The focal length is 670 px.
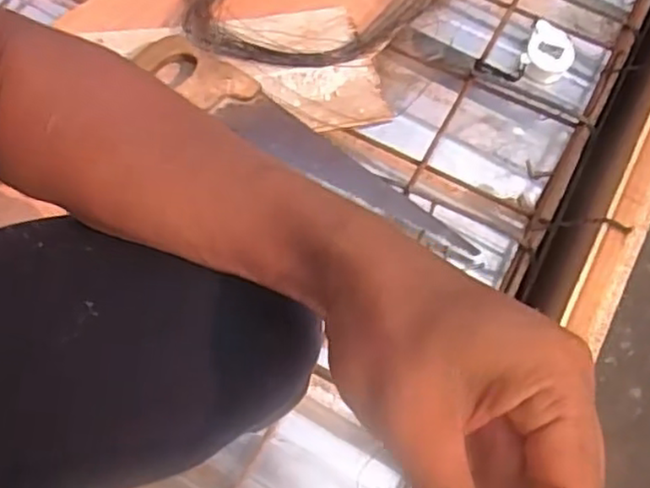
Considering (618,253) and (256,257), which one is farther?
(618,253)

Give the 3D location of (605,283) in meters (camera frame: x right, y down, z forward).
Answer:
(0.297, 0.044, 0.745)

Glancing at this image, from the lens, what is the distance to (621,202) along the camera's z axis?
0.792 metres

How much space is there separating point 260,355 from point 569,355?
15.7cm

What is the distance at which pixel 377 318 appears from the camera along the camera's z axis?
0.249m

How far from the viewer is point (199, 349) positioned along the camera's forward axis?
1.097 feet

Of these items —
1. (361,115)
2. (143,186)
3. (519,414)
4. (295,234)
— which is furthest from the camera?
(361,115)

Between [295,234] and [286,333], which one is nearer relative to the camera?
[295,234]

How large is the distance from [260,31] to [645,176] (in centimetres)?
49.2

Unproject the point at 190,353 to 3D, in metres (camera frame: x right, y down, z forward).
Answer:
(-0.069, 0.056, 0.334)

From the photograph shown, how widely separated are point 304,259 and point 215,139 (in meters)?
0.077

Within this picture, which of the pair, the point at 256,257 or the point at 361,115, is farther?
the point at 361,115

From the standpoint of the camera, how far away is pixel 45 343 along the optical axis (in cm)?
32.7

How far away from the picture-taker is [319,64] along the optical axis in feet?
2.888

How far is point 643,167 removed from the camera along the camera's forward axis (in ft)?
2.664

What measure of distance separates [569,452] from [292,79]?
0.713 m

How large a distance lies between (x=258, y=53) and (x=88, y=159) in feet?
1.914

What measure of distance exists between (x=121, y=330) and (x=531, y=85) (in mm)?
806

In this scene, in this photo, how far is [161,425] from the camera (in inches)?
13.60

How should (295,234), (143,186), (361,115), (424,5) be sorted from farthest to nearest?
(424,5) → (361,115) → (143,186) → (295,234)

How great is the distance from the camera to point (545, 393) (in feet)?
0.746

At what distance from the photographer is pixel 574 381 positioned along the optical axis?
226mm

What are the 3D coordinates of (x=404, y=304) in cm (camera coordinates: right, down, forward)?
(2.8, 2.2, 24.7)
